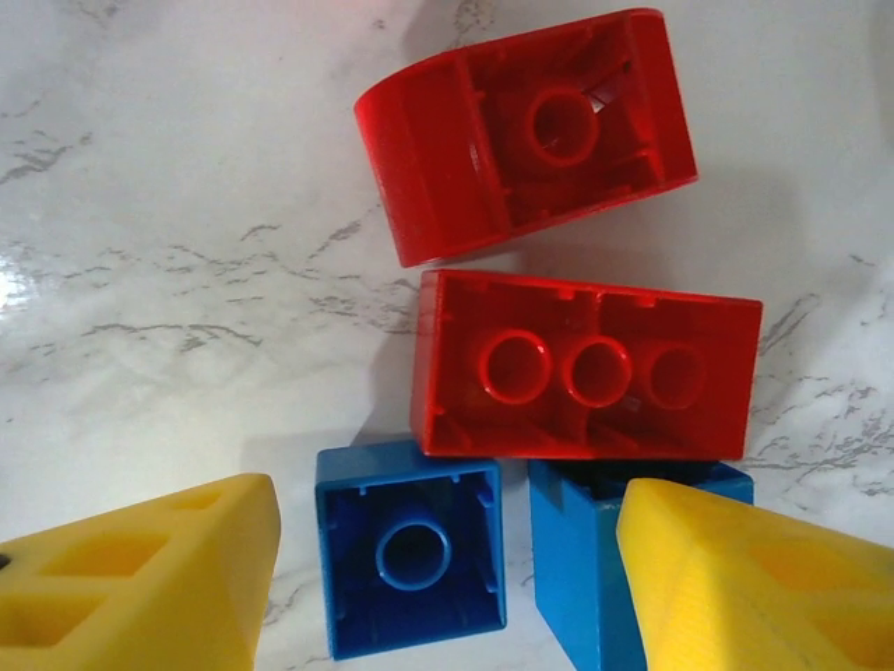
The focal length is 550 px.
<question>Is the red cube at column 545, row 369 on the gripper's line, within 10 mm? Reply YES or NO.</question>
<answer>NO</answer>
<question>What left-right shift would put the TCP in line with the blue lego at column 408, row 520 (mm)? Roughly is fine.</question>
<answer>7 to the left</answer>
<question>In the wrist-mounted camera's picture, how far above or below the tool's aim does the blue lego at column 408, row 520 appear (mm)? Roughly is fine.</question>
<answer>3 down</answer>
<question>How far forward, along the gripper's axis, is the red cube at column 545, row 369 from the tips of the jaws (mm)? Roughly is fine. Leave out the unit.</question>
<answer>14</answer>
